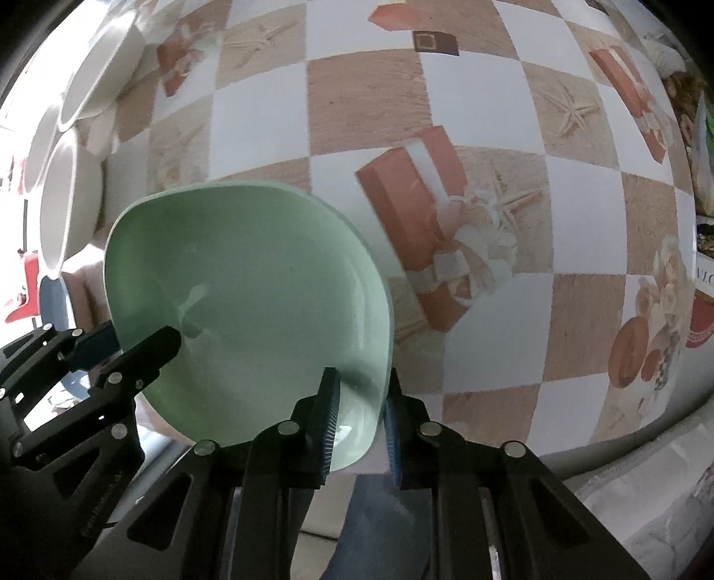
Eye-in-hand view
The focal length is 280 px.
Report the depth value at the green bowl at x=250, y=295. approx. 14.9 cm
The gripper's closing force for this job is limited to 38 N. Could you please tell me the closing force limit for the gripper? 38 N
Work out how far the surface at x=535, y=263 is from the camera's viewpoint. approx. 15.9 cm
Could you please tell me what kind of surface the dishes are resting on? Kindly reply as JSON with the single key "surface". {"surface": "table with a printed tablecloth"}
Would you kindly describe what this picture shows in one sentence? Black gripper jaws are at the edge of a green dish, with white dishes off to the left and printed gift boxes and starfish visible beneath.
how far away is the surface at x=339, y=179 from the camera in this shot approx. 16.6 cm
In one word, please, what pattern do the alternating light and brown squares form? Checkered
